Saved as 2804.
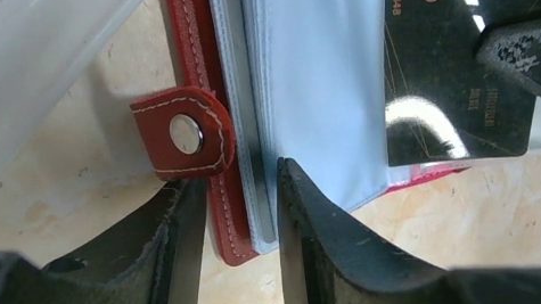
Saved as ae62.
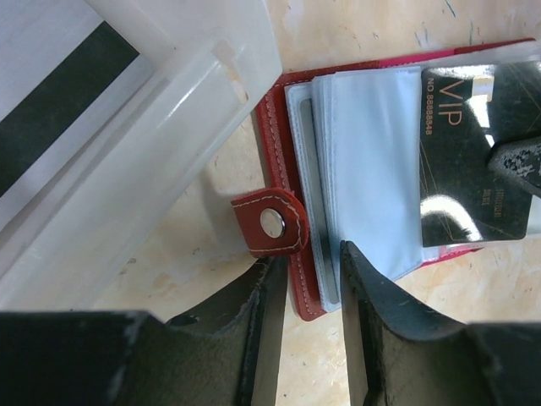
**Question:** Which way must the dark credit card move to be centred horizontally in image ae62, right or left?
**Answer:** left

